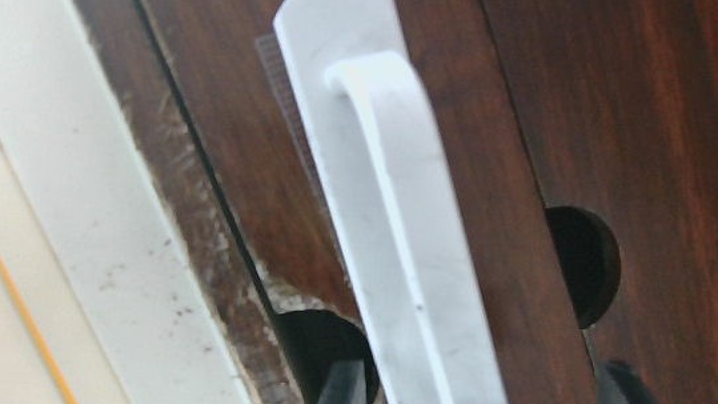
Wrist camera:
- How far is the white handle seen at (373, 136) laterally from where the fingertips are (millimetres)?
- 24 millimetres to the left.
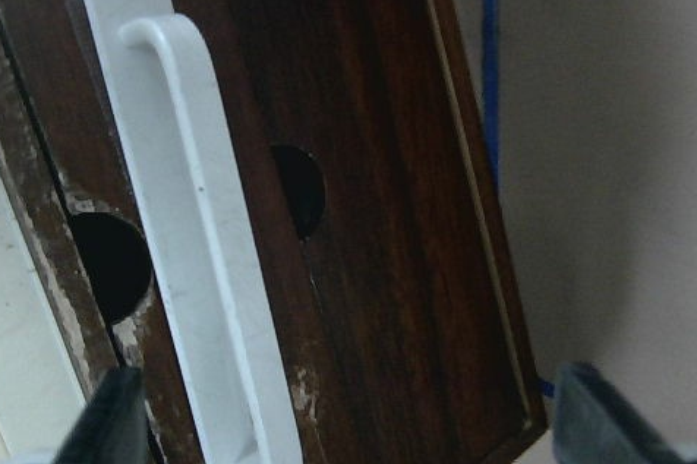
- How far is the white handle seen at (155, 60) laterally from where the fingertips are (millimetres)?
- 60 millimetres to the left.
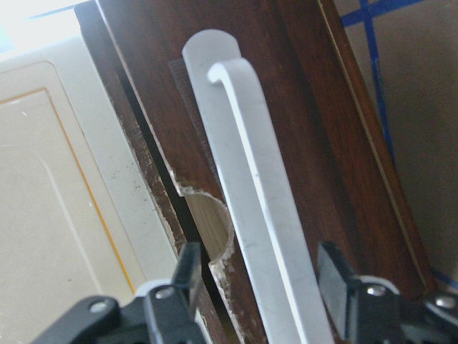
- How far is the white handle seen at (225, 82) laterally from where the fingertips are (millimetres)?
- 16 millimetres to the left.
